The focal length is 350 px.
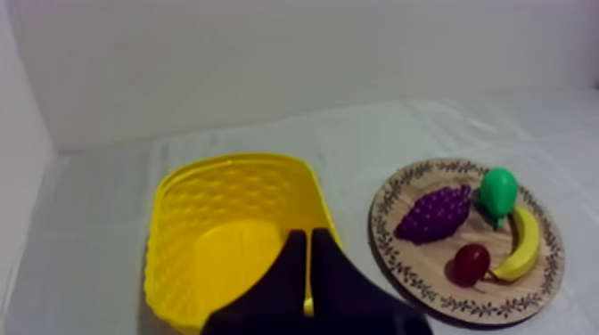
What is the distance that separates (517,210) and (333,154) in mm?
340

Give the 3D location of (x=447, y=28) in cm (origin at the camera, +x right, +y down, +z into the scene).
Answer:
(34.0, -32.8, 69.4)

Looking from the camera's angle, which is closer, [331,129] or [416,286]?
[416,286]

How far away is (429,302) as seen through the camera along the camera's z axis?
1.244 feet

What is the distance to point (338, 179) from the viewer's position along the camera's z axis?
573 millimetres

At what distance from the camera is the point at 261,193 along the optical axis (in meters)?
0.48

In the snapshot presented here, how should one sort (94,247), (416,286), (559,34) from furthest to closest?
(559,34), (94,247), (416,286)

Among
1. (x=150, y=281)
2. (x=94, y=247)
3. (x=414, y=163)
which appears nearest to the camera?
(x=150, y=281)

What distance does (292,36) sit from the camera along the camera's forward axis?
63.0 cm

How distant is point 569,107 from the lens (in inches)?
32.57

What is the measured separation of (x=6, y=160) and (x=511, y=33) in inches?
45.50

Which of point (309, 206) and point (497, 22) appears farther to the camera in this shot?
point (497, 22)

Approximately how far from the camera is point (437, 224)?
0.44 meters

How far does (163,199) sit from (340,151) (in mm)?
344

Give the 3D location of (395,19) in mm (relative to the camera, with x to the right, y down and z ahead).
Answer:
(202, -318, 656)

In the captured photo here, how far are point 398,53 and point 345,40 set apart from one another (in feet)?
0.44

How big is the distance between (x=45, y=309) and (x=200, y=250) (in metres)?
0.25

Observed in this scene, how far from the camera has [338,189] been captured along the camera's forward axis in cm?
55.4

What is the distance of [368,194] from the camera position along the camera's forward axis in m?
0.55

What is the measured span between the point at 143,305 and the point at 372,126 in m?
0.54

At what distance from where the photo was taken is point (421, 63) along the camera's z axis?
0.73 m

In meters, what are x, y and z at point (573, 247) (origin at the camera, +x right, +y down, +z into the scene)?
(0.464, 0.131, 0.435)

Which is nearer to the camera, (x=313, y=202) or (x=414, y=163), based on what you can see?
(x=313, y=202)
